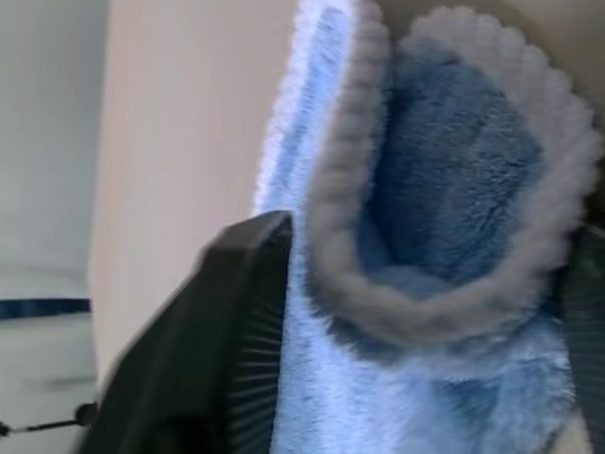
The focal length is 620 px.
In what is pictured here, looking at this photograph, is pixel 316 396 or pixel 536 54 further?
pixel 316 396

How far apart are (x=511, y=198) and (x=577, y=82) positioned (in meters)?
0.02

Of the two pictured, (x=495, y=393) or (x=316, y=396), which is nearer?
(x=495, y=393)

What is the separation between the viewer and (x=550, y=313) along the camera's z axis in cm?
8.4

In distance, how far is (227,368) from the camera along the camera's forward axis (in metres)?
0.07

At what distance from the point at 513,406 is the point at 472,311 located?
0.078ft

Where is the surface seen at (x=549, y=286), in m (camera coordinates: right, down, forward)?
(0.033, 0.008, 0.082)

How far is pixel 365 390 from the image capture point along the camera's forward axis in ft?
0.42

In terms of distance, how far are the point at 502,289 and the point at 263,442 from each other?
0.04 metres

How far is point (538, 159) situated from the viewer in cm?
9.0

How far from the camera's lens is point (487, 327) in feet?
0.27

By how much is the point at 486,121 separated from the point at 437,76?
16mm

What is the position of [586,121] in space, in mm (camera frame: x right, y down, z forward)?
(40, -15, 84)

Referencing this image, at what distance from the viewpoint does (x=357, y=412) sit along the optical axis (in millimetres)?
130

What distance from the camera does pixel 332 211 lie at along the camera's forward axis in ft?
0.34

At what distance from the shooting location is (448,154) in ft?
0.35

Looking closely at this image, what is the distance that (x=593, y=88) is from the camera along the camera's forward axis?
0.08 metres

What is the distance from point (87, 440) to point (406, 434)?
67 mm

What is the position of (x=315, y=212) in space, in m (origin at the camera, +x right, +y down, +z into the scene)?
(0.002, -0.002, 0.103)
